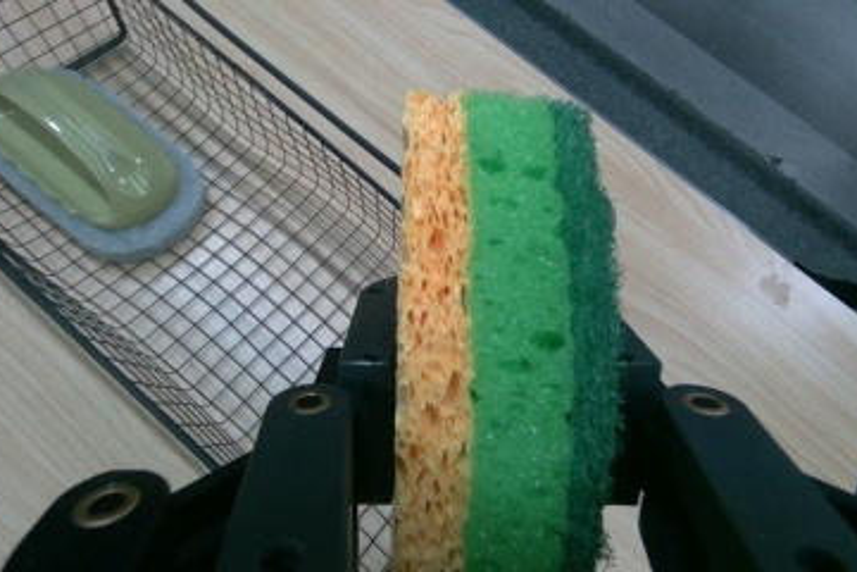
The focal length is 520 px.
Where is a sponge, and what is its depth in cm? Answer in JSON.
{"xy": [74, 151], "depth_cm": 26.6}
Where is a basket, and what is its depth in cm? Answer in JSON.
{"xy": [208, 325], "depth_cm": 29.8}
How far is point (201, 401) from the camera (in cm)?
28.3
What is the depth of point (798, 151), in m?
1.255
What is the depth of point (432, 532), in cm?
6.3
